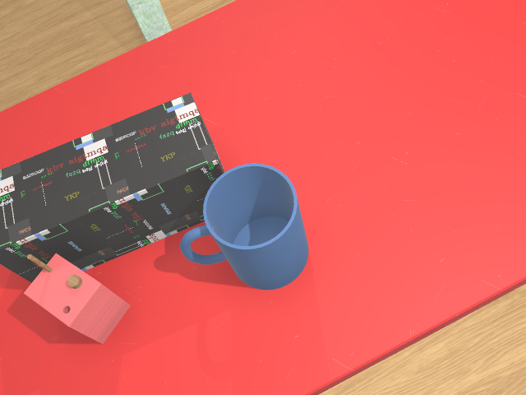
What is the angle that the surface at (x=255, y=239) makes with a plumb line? 90 deg.
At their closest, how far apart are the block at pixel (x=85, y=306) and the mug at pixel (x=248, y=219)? 8.1 cm.
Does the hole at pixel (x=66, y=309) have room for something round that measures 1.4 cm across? No.
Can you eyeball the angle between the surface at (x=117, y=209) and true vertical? 0 deg.
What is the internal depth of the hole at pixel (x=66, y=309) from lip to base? 0.9 cm.
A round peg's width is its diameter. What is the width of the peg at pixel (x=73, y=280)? 1.2 cm.
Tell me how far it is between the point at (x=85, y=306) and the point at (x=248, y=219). 19.1 cm.
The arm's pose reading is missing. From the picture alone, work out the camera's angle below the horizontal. 61 deg.
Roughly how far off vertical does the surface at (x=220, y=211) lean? 0 deg.
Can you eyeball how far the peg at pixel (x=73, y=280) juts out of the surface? 0.6 cm.
